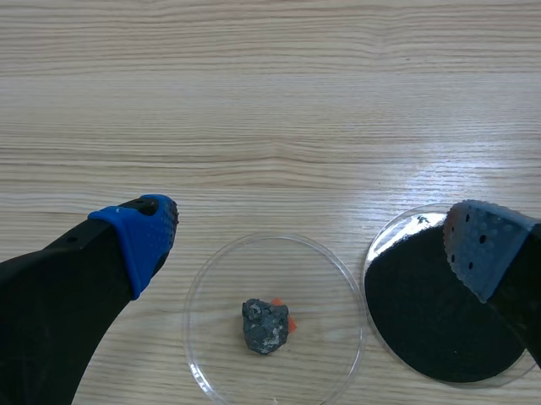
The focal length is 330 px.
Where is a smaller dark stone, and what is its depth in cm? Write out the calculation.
Pixel: (265, 326)
Opposite edges: (263, 354), (265, 302)
Size in the image = sqrt((265 - 263)^2 + (354 - 302)^2) = 52 px
Actual size: about 2.6 cm
Depth = focal length * actual size / size in the image = 330 * 2.6 / 52 = 16.5 cm
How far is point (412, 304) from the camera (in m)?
0.17
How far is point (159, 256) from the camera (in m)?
0.10
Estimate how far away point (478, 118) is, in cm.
21.3
